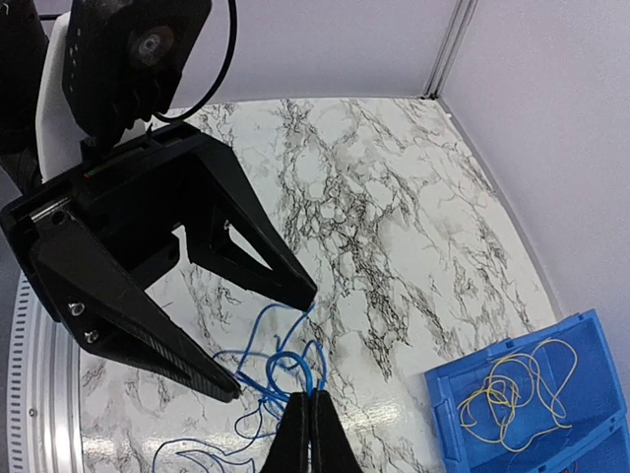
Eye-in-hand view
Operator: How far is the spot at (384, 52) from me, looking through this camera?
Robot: around 0.670 m
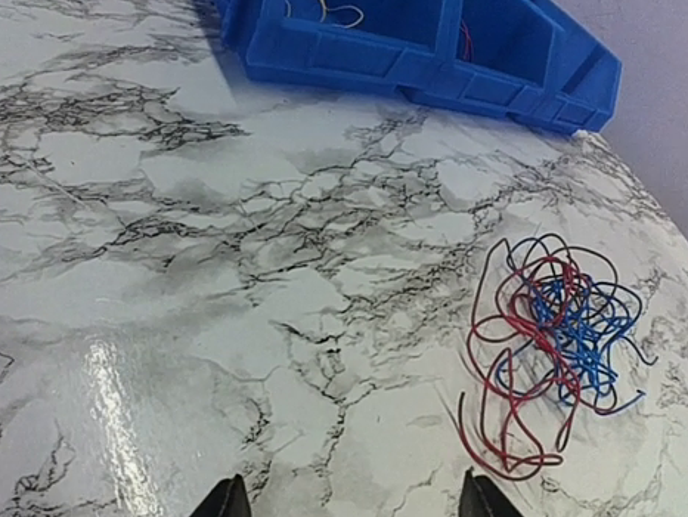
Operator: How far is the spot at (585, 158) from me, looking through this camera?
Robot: around 0.536 m
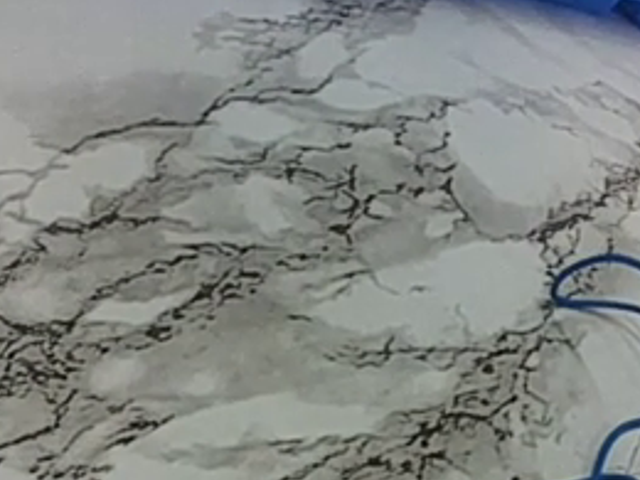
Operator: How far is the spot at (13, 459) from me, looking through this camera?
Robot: around 0.121 m
